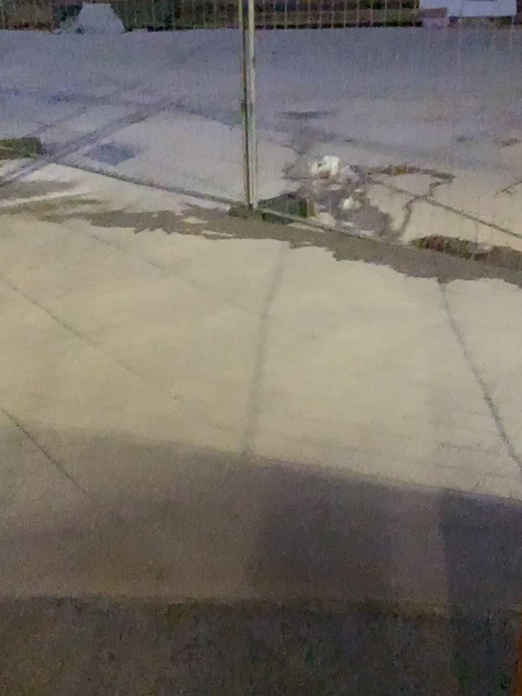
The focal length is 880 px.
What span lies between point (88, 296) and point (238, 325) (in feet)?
3.31

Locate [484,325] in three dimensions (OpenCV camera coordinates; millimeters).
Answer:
(1062, -104, 4175)

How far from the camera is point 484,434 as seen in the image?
3119 mm

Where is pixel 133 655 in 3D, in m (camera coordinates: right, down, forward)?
(-0.30, 0.73, 2.07)

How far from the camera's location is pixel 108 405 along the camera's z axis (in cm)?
351

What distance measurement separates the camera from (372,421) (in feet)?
10.7

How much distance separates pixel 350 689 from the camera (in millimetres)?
1932

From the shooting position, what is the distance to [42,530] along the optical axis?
261 cm

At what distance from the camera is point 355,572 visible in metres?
2.36

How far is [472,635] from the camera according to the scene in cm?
209

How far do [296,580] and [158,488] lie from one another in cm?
68

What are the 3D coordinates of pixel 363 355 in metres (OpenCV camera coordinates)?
(0.45, 0.03, 3.91)

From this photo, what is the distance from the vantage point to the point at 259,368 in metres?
3.83

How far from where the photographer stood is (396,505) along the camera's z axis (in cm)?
268
